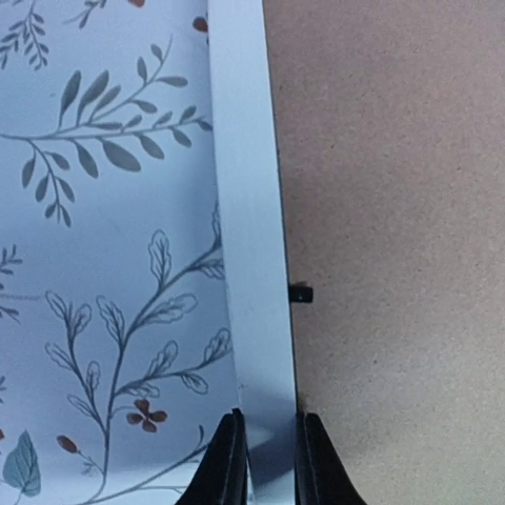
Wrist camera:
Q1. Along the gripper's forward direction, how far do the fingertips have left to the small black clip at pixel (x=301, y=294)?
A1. 0.021 m

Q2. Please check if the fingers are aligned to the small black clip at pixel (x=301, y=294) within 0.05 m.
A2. yes

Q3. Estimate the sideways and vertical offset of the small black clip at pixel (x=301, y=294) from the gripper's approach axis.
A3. right 0.008 m, then up 0.033 m

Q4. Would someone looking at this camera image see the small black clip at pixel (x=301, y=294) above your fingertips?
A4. yes

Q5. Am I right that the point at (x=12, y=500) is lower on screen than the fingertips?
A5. yes

